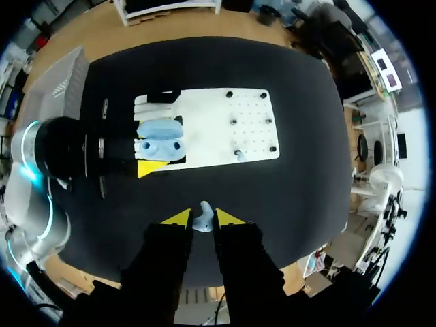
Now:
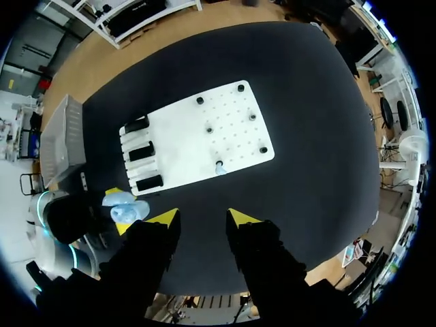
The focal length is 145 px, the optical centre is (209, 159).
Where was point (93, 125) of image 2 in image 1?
[101, 87]
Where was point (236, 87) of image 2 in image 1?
[260, 93]
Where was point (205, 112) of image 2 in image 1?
[231, 106]
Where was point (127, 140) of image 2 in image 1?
[142, 111]
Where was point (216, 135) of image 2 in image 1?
[237, 127]
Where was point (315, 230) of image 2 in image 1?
[299, 226]
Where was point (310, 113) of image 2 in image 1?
[308, 130]
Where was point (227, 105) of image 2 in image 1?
[250, 106]
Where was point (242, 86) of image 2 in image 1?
[265, 94]
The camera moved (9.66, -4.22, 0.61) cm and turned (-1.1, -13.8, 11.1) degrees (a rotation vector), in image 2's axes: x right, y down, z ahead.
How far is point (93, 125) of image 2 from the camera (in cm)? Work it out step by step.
In image 1: (101, 87)
Lens distortion: too large to triangulate
Estimated depth ≈ 31.0 cm
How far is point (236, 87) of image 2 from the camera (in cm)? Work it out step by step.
In image 1: (260, 93)
Lens distortion: too large to triangulate
Estimated depth ≈ 24.9 cm
